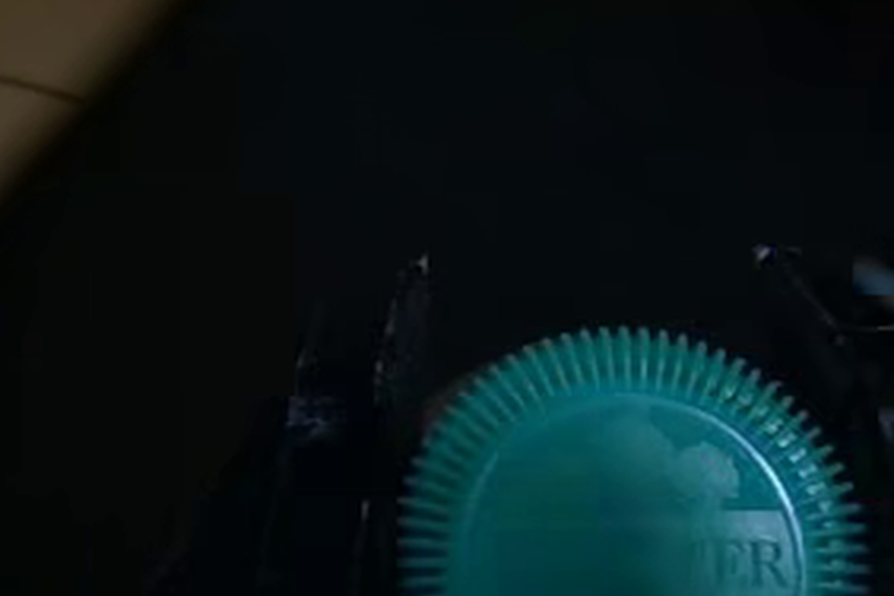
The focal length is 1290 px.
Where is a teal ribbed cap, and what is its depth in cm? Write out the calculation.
Location: (632, 581)
Endpoints: (404, 572), (867, 594)
Apparent size = √((867 - 404)² + (594 - 572)²) = 464 px
Actual size ≈ 2.7 cm
Depth = focal length · actual size / apparent size = 1290 · 2.7 / 464 = 7.5 cm
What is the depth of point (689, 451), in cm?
7.7
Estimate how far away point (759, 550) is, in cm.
7.5
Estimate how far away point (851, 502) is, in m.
0.079
